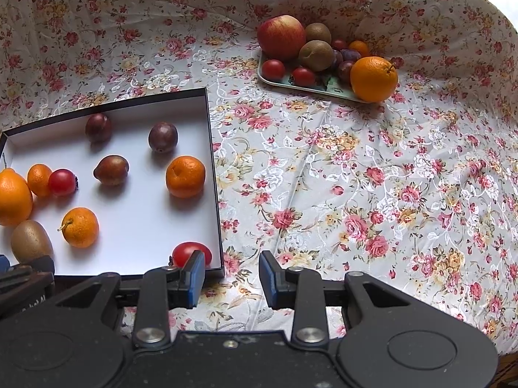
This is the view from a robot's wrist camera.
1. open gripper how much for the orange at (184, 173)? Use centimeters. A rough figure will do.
The orange at (184, 173): about 4 cm.
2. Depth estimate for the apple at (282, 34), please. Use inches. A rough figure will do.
13 in.
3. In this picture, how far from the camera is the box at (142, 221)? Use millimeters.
Around 273 mm.
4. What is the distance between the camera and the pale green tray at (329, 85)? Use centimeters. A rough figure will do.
Maybe 37 cm.
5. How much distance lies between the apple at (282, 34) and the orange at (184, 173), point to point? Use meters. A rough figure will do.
It comes to 0.25 m.
